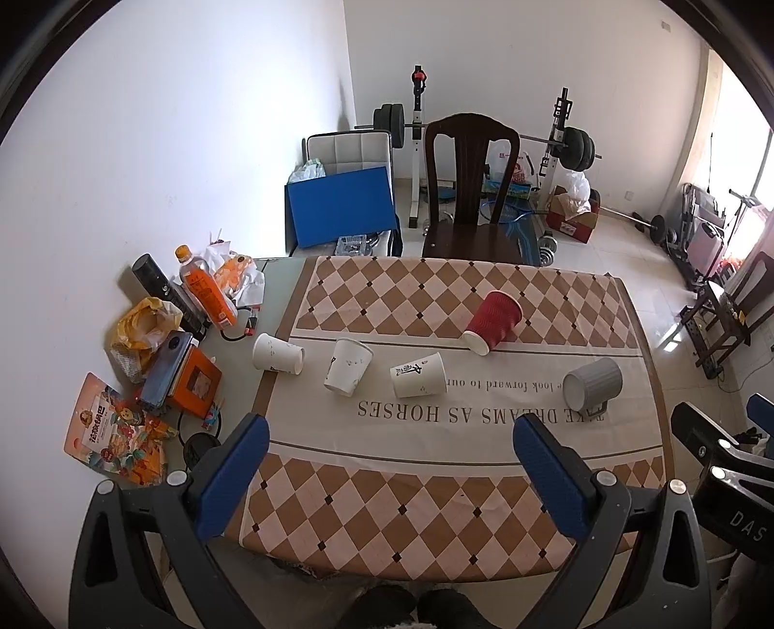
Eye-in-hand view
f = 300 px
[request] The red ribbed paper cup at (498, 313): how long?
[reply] Approximately 5.2 inches
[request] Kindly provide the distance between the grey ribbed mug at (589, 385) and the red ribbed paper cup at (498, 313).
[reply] Approximately 8.9 inches
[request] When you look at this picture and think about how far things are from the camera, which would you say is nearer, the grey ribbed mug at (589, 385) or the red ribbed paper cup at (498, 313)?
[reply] The grey ribbed mug
